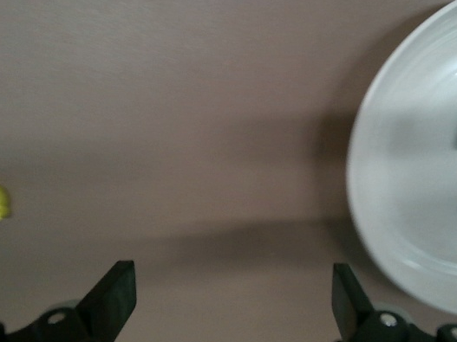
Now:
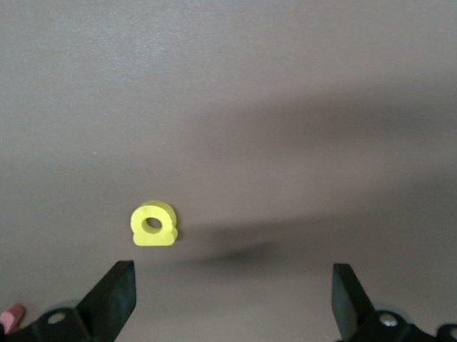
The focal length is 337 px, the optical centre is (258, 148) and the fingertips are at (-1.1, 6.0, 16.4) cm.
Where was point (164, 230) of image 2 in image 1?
out of view
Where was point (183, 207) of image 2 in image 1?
[13, 189]
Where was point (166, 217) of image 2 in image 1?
out of view
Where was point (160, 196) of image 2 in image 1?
out of view
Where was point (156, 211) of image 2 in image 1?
out of view
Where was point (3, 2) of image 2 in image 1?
out of view
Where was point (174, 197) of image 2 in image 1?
[4, 180]
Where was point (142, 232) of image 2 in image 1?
out of view
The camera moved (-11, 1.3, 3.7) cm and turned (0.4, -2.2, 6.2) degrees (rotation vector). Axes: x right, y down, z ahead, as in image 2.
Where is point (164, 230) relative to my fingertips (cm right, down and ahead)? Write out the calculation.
Match in image 1: out of view, so can't triangulate
Depth by eye ≈ 19.1 cm
Right of the camera = (x - centre x) · depth / focal length = (164 - 258) · 19.1 / 337 = -5.3 cm
Down from the camera = (y - centre y) · depth / focal length = (230 - 148) · 19.1 / 337 = 4.6 cm
Offset = (right, down, depth) - fingertips = (-5.3, 4.6, 19.1) - (-1.1, 6.0, 16.4) = (-4.2, -1.4, 2.7) cm
If I closed now, would that point be between the fingertips? no
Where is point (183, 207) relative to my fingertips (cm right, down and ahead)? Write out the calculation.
Match in image 1: (13, 189)
Lens distortion: small
Without the rotation = (13, 189) rotated by (-0.4, 2.2, -6.2) degrees = (38, 215)
Disparity in x = 38 - 183 = -145 px
Pixels from centre = 38 - 258 = -220 px
Depth = (focal length · move right - pixels from centre · move ahead) / disparity = (337 · (-11) - (-220) · 3.7) / (-145) = (-3707 - (-814)) / (-145) = -2893 / (-145) = 20.0 cm
Right of the camera = (x - centre x) · depth / focal length = (183 - 258) · 20.0 / 337 = -4.5 cm
Down from the camera = (y - centre y) · depth / focal length = (207 - 148) · 20.0 / 337 = 3.5 cm
Offset = (right, down, depth) - fingertips = (-4.5, 3.5, 20.0) - (-1.1, 6.0, 16.4) = (-3.4, -2.5, 3.6) cm
If I closed now, would that point be between the fingertips? no
